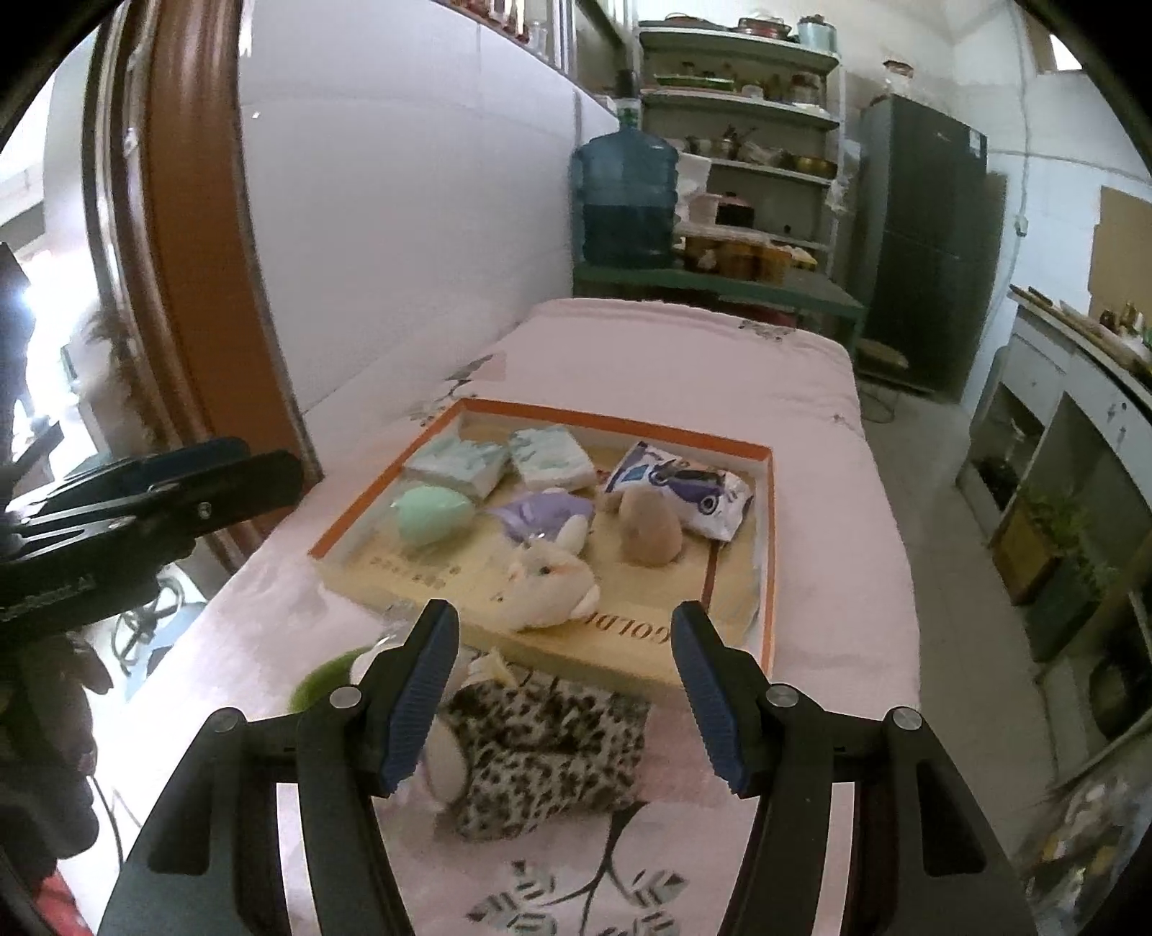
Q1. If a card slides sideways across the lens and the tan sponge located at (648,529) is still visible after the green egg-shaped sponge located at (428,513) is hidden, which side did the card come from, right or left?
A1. left

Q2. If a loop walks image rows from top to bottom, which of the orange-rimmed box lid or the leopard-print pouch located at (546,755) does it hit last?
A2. the leopard-print pouch

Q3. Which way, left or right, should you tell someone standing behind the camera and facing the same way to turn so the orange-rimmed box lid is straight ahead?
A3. right

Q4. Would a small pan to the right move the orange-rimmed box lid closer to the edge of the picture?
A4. no

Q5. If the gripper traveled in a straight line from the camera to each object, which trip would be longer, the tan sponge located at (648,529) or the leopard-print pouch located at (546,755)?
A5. the tan sponge

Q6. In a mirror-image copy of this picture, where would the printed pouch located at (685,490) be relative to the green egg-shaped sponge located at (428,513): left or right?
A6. left

